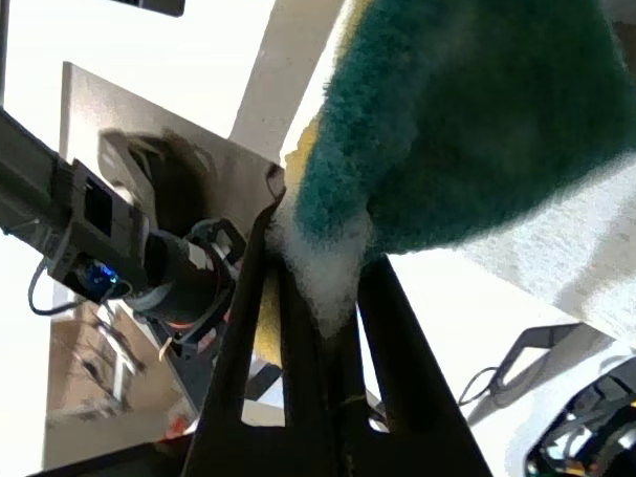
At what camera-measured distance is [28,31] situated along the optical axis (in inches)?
48.28

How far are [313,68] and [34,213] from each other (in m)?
0.257

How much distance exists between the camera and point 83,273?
0.565 meters

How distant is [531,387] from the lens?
1136mm

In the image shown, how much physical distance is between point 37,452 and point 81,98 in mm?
827

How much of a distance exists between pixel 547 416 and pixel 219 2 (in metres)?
0.827

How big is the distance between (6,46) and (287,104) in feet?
3.247

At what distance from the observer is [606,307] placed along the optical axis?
1.268 ft

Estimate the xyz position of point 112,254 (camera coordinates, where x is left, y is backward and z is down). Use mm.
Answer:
(181, -576, 13)

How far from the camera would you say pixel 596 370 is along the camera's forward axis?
1054mm

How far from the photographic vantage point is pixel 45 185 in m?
0.499

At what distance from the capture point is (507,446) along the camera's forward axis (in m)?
1.170

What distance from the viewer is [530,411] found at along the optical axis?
44.86 inches

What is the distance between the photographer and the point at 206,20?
2.309ft

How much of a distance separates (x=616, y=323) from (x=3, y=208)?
410 mm

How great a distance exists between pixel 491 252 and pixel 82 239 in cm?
32.1

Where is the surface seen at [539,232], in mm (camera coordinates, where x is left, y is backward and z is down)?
(-129, -414, -4)

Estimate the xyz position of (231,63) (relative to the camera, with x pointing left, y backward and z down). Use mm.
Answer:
(89, -672, -176)
